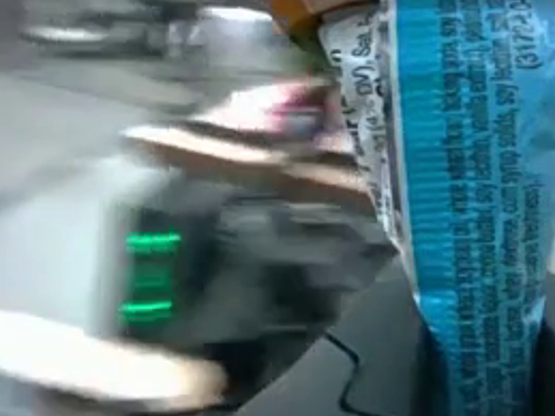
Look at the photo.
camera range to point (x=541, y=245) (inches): 2.8
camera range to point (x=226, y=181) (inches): 68.6
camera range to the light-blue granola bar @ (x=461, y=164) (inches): 2.7
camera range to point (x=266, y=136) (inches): 73.5
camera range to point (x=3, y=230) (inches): 121.2
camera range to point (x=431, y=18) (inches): 2.6
